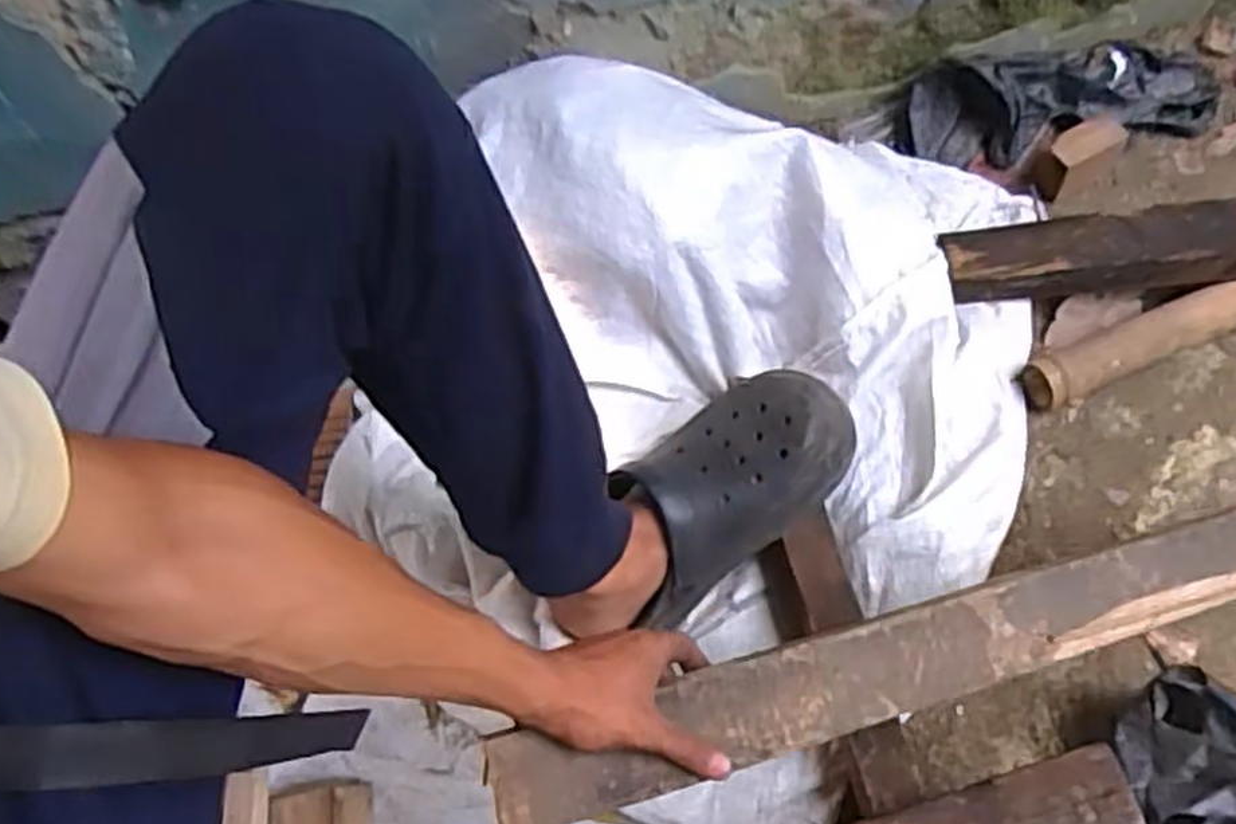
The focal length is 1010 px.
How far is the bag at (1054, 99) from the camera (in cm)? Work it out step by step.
Edge pixels: (890, 125), (1221, 89)
Physical span ~ 32.3 cm
Span in the image = sqrt((1221 - 890)**2 + (125 - 89)**2) = 333 px
Distance from the camera = focal length * physical span / span in the image = 1010 * 32.3 / 333 = 98.0 cm
